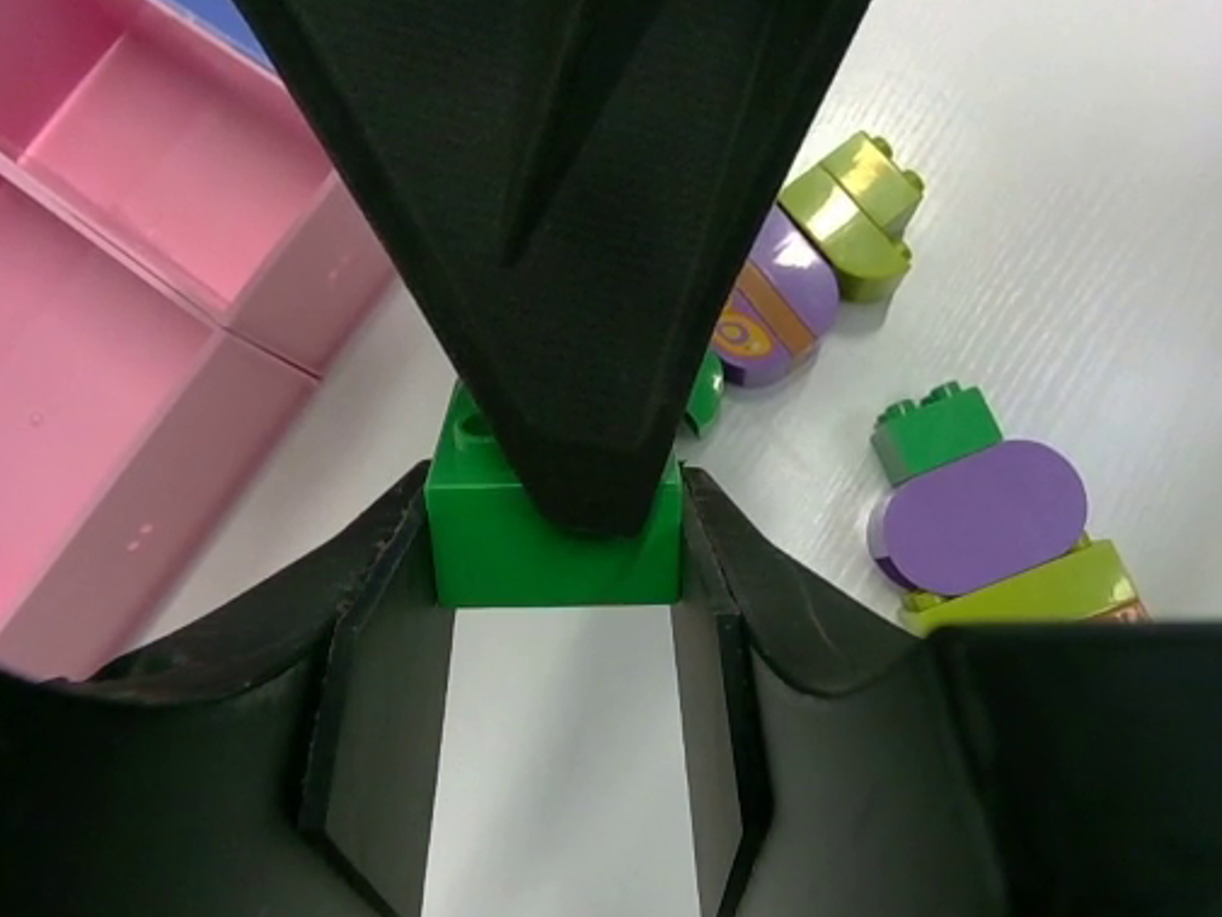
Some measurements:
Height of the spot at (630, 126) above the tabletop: 9.7in.
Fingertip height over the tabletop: 7.3in.
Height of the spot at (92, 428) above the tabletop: 0.0in.
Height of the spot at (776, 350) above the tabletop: 1.2in.
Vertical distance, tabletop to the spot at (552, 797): 0.0in.
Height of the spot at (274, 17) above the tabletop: 10.4in.
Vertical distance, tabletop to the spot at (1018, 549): 1.2in.
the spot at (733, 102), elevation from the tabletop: 9.7in.
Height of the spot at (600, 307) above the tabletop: 9.4in.
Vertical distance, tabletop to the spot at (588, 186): 9.6in.
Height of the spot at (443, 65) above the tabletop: 10.1in.
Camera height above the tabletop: 13.1in.
